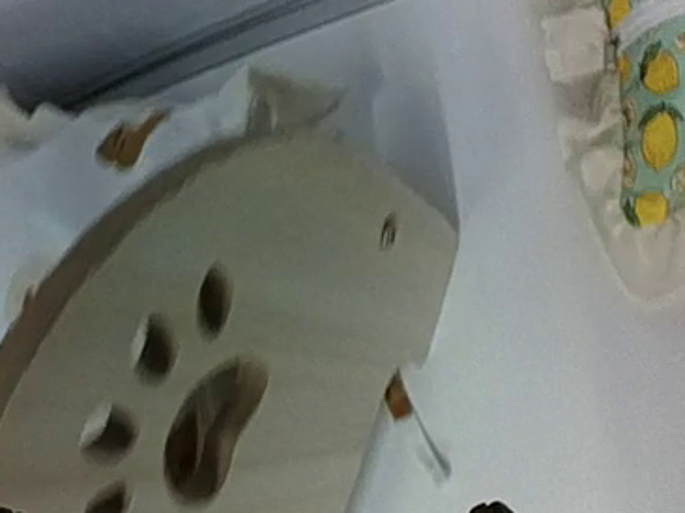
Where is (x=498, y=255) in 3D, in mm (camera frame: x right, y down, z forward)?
(84, 0, 339)

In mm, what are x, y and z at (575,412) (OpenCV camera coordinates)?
(119, 79, 308)

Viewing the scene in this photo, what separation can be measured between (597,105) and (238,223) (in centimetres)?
20.6

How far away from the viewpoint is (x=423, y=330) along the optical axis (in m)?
0.330

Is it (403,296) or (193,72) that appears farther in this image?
(193,72)

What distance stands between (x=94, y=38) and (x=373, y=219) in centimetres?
36.2

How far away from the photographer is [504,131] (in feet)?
1.151

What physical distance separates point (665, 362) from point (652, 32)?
0.523 feet

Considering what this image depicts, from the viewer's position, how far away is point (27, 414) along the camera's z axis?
13.2cm

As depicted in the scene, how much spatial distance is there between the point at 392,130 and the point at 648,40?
0.160 m

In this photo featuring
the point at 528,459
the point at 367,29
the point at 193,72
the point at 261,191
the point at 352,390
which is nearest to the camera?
the point at 261,191

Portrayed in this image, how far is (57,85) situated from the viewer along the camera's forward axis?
0.544 m

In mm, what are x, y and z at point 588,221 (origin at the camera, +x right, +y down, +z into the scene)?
(130, -17, 322)

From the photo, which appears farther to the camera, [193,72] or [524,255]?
[193,72]

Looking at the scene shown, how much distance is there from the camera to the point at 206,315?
0.569ft

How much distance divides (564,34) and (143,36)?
1.141 ft

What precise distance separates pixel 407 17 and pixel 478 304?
0.186 m

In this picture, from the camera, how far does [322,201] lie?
0.215m

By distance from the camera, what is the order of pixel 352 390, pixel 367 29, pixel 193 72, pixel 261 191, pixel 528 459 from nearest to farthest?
pixel 261 191 → pixel 352 390 → pixel 528 459 → pixel 367 29 → pixel 193 72

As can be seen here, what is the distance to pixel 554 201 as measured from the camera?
0.333 meters

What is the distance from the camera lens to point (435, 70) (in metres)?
0.376

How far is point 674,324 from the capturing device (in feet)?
0.972
